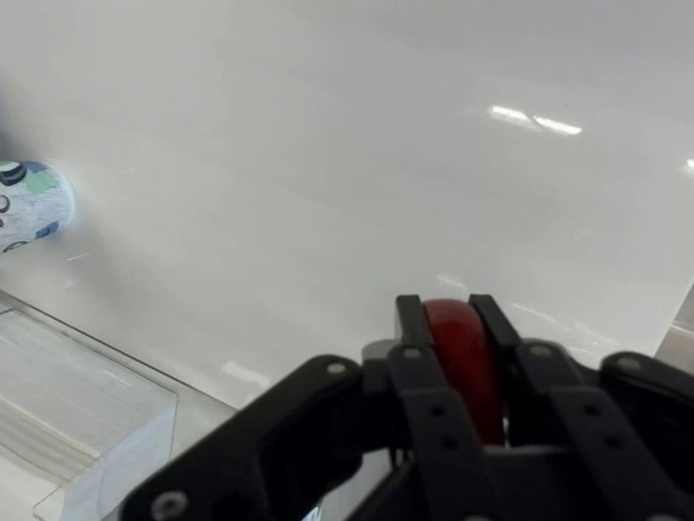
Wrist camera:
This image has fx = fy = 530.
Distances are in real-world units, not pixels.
What's the distance between the spot at pixel (x=510, y=175) and the spot at pixel (x=275, y=284)? -> 7.5 in
Which one's nearer, the spot at pixel (x=377, y=37) or the spot at pixel (x=495, y=467)? -> the spot at pixel (x=495, y=467)
Camera distance of the spot at pixel (x=280, y=78)? -> 13.9 in
The spot at pixel (x=440, y=143) or the spot at pixel (x=87, y=160): which one is nearer the camera? -> the spot at pixel (x=440, y=143)
Give me the direct distance from the spot at pixel (x=87, y=160) to the spot at pixel (x=280, y=78). -> 8.0 in
